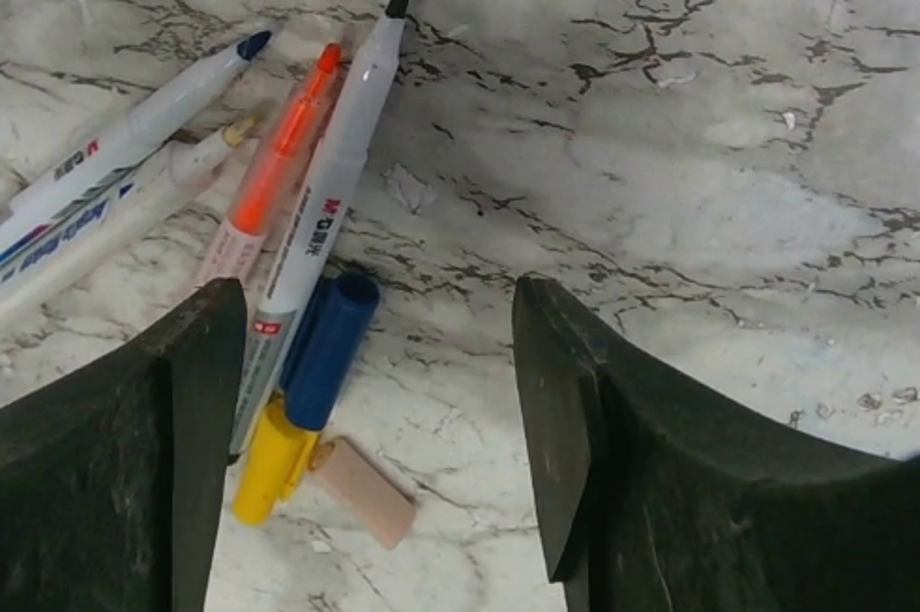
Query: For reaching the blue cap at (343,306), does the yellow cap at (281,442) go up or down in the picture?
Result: up
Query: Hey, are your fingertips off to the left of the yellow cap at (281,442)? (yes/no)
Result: no
